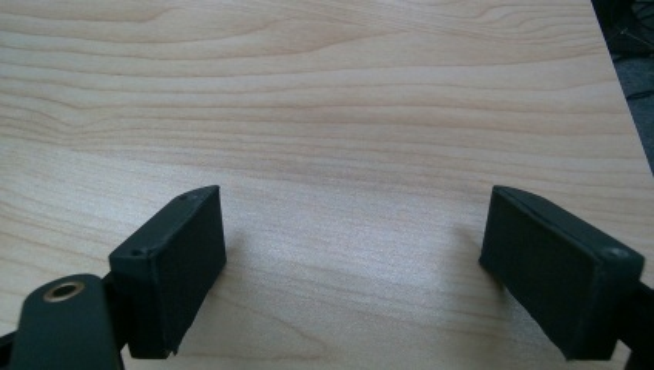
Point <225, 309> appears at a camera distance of 9.5 cm.
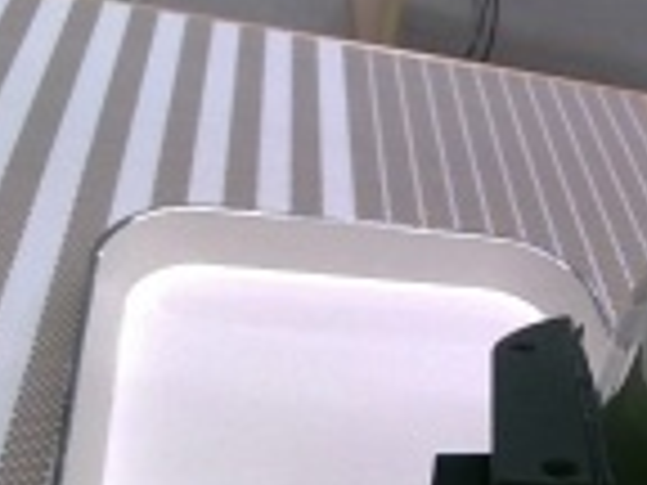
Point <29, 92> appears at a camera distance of 38.6 cm.
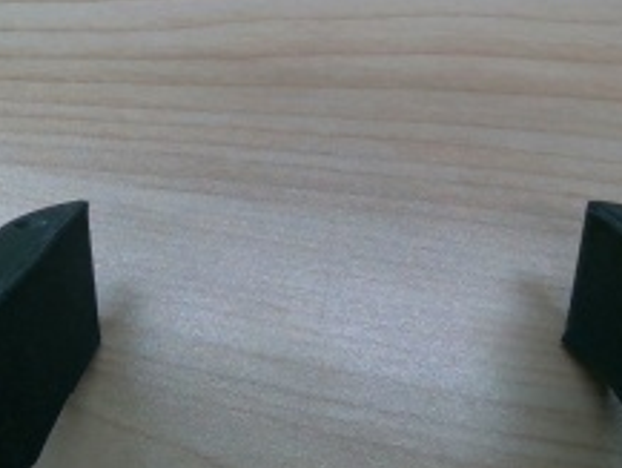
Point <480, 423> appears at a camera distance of 9.9 cm.
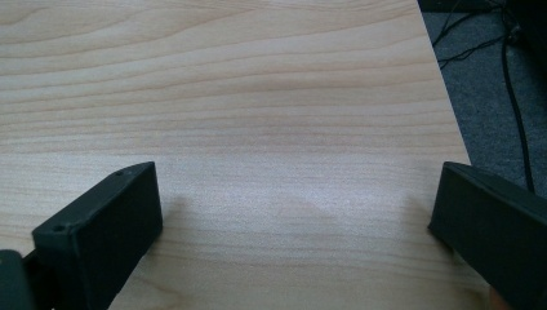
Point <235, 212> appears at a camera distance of 9.9 cm.
